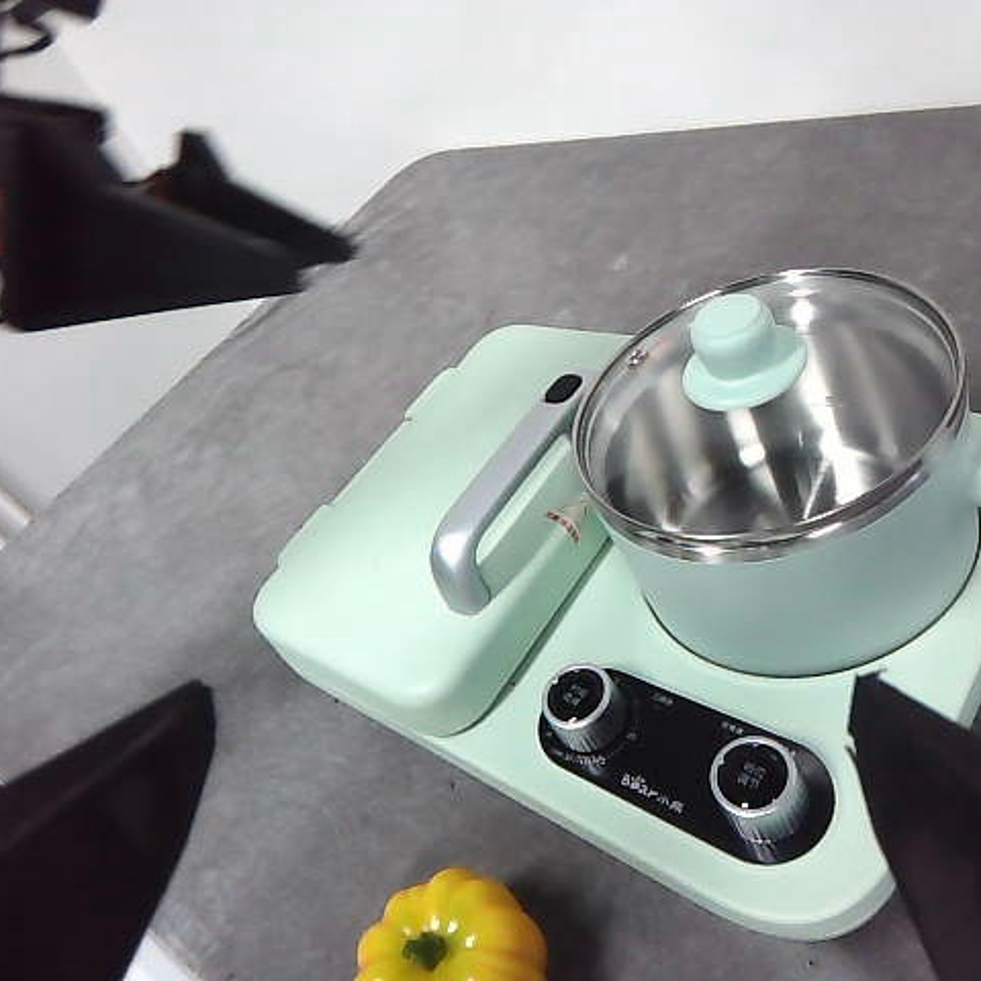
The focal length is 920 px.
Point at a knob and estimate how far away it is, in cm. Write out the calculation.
Pixel: (585, 714)
Edge pixels: (560, 671), (607, 742)
Span in the image = √((607 - 560)² + (742 - 671)²) = 85 px
True span ≈ 3.7 cm
Depth = focal length · true span / span in the image = 920 · 3.7 / 85 = 40.0 cm
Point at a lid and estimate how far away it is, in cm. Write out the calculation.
Pixel: (781, 409)
Edge pixels: (584, 478), (959, 349)
Span in the image = √((959 - 584)² + (478 - 349)²) = 397 px
True span ≈ 15.3 cm
Depth = focal length · true span / span in the image = 920 · 15.3 / 397 = 35.5 cm
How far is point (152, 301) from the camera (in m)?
0.303
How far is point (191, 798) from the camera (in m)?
0.115
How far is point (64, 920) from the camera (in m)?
0.090
